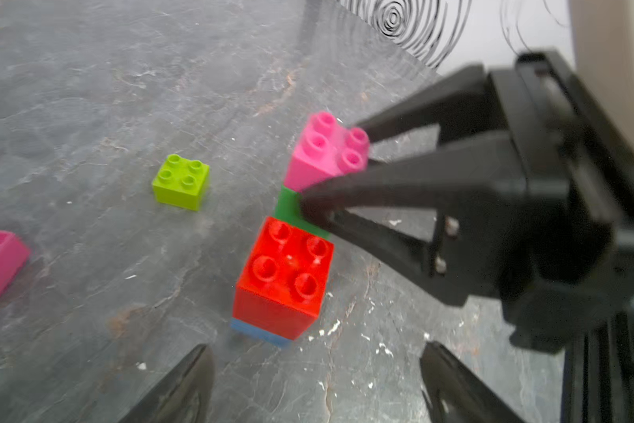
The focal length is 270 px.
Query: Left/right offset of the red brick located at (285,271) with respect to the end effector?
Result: left by 1.2 cm
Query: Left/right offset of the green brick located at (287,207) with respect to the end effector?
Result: left by 1.4 cm
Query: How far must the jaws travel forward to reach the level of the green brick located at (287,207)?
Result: 5.4 cm
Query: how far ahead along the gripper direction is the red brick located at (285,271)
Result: 1.9 cm
